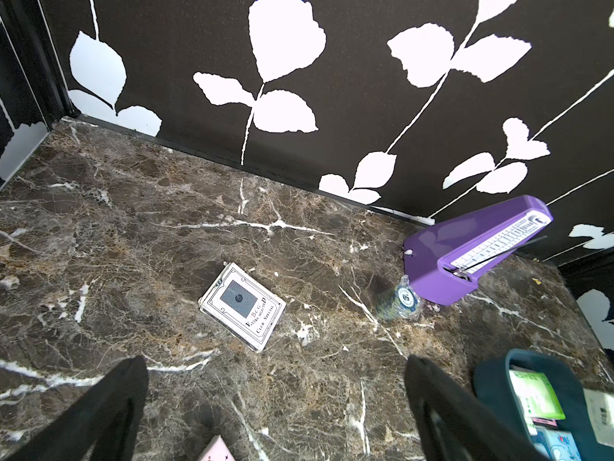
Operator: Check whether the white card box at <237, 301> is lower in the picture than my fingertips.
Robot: No
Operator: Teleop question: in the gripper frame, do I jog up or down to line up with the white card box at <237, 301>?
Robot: Down
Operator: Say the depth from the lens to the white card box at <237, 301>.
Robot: Approximately 322 millimetres
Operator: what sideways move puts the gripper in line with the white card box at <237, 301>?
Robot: 54 millimetres left
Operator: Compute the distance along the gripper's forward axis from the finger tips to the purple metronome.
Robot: Approximately 277 millimetres
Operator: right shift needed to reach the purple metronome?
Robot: Yes
